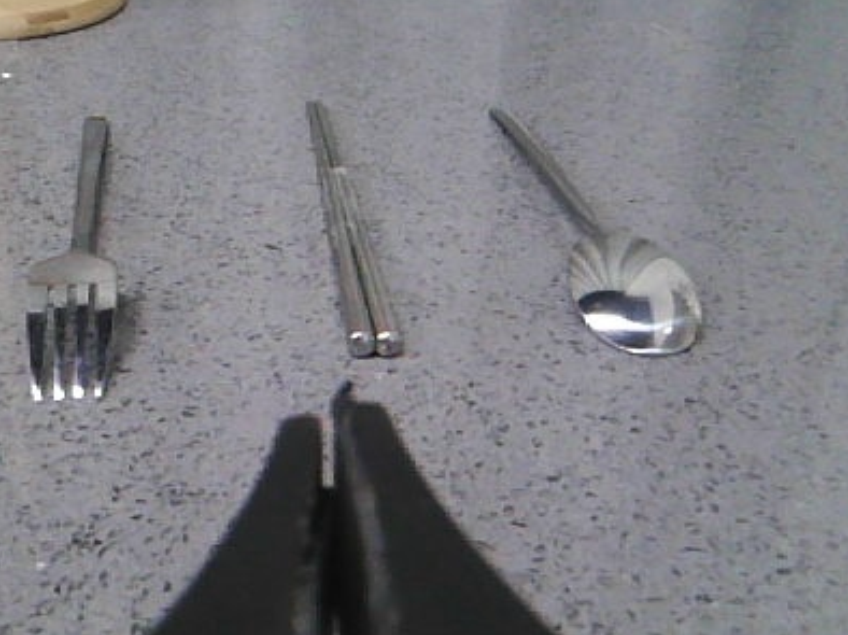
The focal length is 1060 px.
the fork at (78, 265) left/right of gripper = Left
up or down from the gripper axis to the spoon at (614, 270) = Down
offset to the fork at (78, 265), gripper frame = Left: 71 mm, then down: 51 mm, then forward: 173 mm
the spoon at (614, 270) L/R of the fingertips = Right
